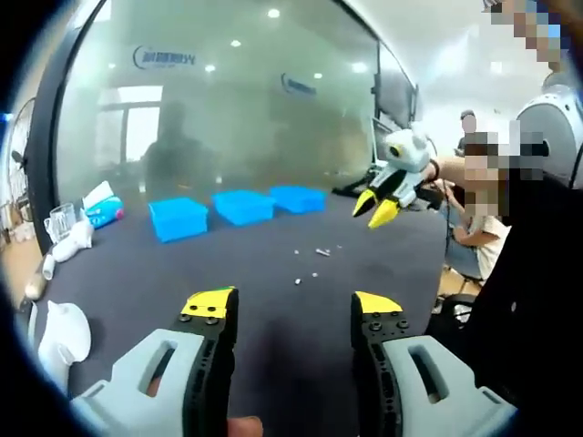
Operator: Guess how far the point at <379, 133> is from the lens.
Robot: It's roughly 34.3in from the lens.
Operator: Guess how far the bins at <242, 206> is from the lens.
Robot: It's roughly 17.0in from the lens.
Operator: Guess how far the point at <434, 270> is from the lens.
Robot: It's roughly 10.6in from the lens.
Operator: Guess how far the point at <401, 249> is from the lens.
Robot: It's roughly 13.9in from the lens.
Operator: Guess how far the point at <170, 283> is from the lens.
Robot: It's roughly 8.1in from the lens.
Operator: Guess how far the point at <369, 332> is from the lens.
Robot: It's roughly 2.5in from the lens.
